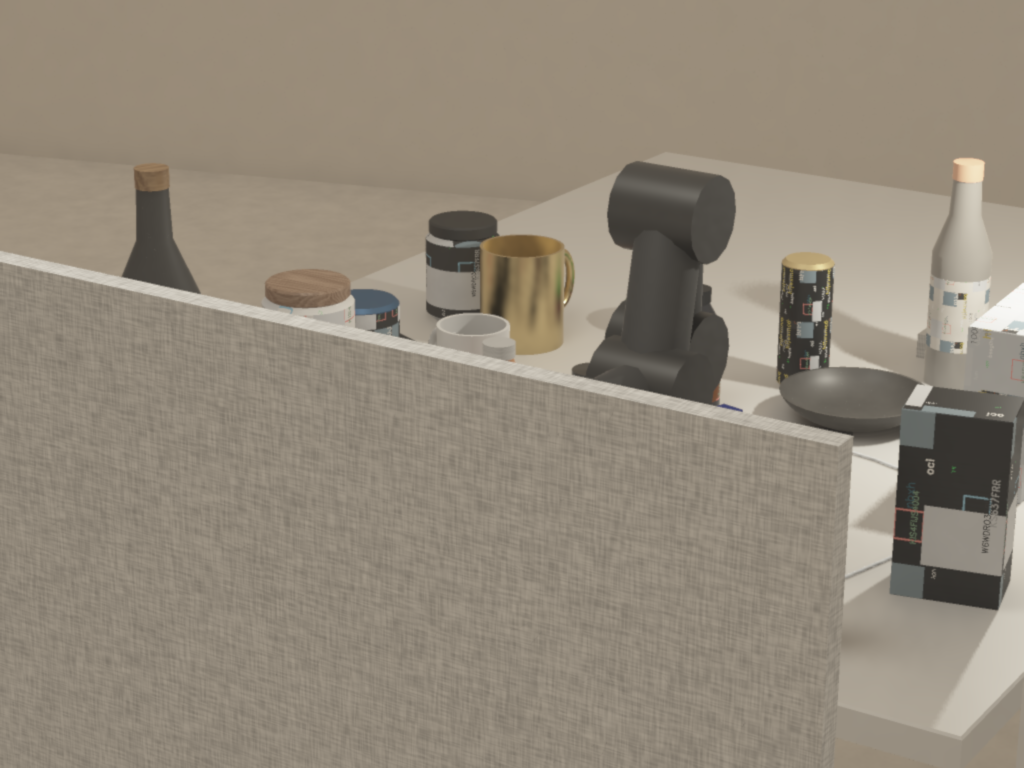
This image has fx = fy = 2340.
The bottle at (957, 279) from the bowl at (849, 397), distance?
about 0.16 m

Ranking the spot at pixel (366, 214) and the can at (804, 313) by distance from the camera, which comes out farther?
the spot at pixel (366, 214)

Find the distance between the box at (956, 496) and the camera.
about 1.87 m

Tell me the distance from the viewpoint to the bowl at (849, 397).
about 2.34 m

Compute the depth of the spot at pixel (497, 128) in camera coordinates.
about 5.63 m

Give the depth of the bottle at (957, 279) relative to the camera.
about 2.34 m

